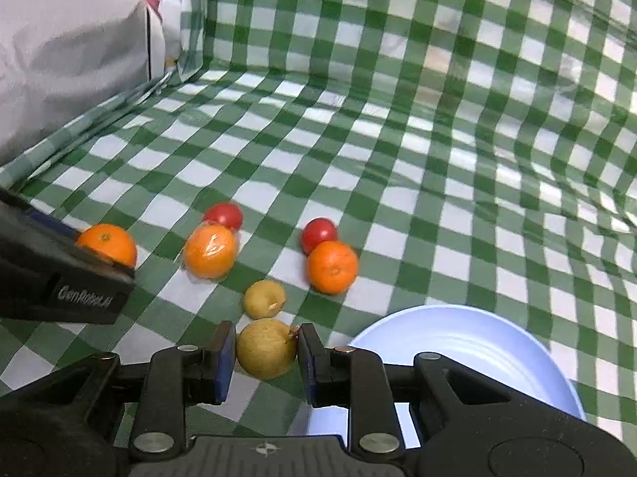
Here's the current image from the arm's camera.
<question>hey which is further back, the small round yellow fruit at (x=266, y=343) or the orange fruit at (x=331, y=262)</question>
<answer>The orange fruit is more distant.</answer>
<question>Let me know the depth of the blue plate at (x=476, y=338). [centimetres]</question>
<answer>23.8 centimetres.</answer>
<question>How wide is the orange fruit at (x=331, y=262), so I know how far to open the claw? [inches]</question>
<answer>About 1.5 inches.</answer>
